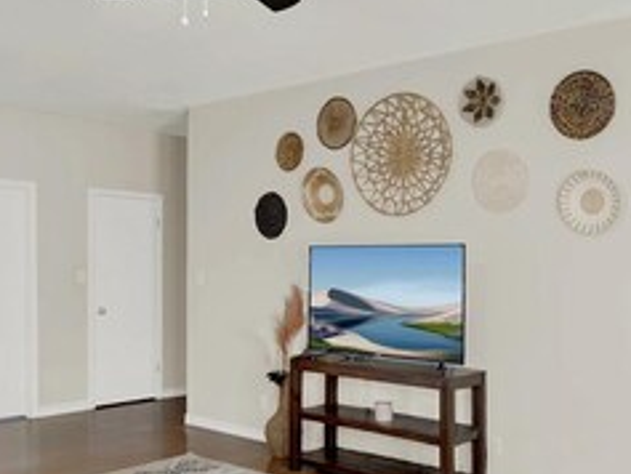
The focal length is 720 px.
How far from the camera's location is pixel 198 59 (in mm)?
4593

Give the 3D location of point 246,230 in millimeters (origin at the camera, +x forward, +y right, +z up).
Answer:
(5465, -503, 46)

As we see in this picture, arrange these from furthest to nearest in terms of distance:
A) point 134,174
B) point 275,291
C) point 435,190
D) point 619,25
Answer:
point 134,174, point 275,291, point 435,190, point 619,25

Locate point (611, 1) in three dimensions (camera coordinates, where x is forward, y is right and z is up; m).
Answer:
(3.37, 1.42, 1.12)

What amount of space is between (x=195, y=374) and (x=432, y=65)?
3.06 meters

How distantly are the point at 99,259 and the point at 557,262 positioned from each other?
417 centimetres

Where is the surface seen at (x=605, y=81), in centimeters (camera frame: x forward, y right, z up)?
(360, 149, 79)

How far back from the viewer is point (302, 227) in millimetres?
5082

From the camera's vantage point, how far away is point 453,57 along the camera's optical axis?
4.22 meters

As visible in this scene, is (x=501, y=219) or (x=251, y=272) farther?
(x=251, y=272)

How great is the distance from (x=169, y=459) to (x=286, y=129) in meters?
2.40

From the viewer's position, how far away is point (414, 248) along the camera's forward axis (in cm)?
421

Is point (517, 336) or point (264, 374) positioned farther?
point (264, 374)

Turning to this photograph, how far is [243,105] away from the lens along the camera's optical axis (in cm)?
550

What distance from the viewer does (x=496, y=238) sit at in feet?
13.2

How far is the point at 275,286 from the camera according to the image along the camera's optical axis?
5.24 metres

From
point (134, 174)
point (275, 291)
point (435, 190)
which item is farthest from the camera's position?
point (134, 174)

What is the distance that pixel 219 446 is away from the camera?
510 centimetres

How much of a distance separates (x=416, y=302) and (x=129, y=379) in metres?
3.47

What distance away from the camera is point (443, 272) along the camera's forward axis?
13.3 ft

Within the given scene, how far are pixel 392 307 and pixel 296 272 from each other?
102 centimetres

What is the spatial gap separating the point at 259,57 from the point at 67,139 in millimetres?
2491

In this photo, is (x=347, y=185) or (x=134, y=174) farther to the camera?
(x=134, y=174)
